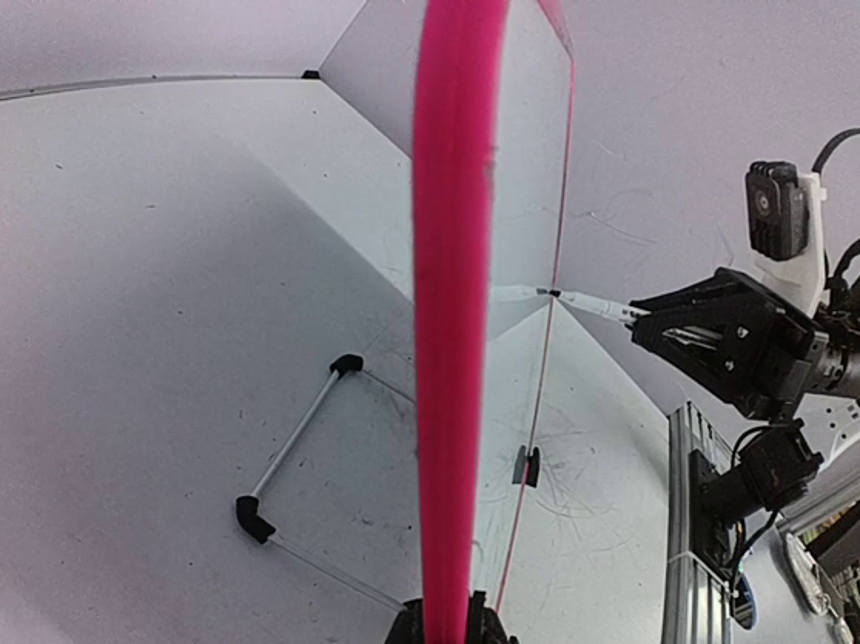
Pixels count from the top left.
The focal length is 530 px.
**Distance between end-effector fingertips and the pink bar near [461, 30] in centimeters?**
The gap from the gripper tips to the pink bar near [461, 30] is around 9.7 cm.

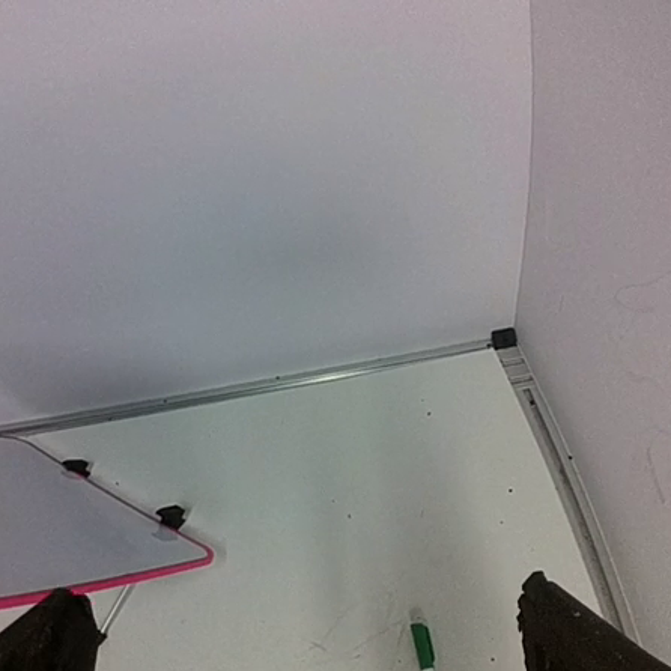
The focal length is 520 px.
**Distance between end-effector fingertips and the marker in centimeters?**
The gap from the gripper tips to the marker is around 35.6 cm.

